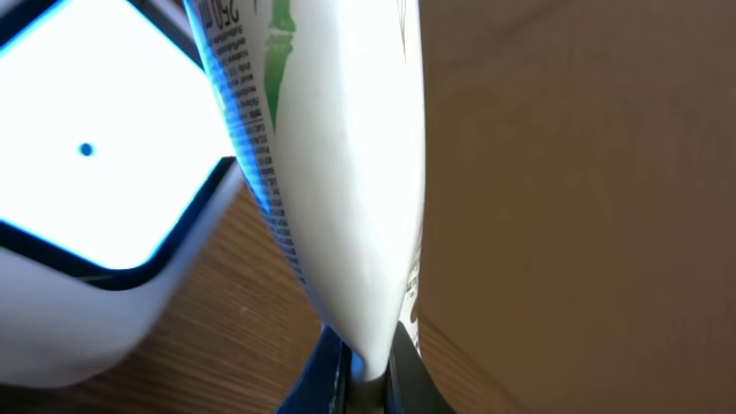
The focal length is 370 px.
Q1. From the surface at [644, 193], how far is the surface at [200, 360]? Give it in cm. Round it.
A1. roughly 31 centimetres

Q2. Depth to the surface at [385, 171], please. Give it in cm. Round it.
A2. roughly 7 centimetres

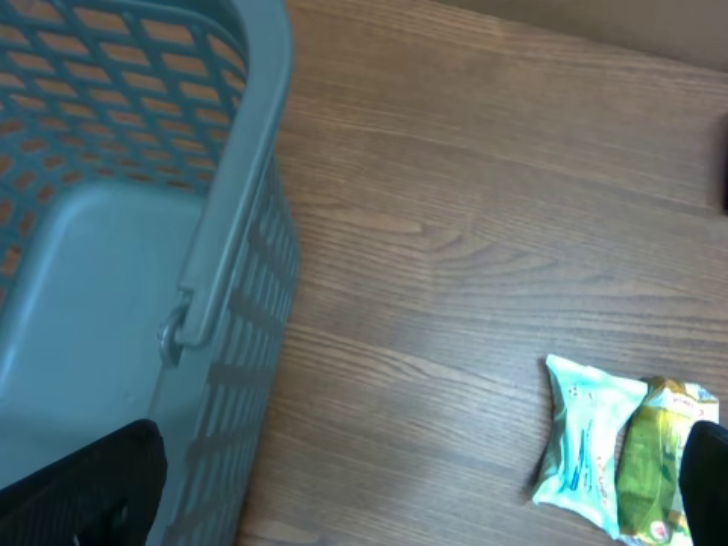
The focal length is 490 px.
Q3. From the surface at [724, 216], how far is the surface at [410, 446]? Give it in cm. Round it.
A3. roughly 38 centimetres

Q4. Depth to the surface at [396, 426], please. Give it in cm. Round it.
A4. roughly 43 centimetres

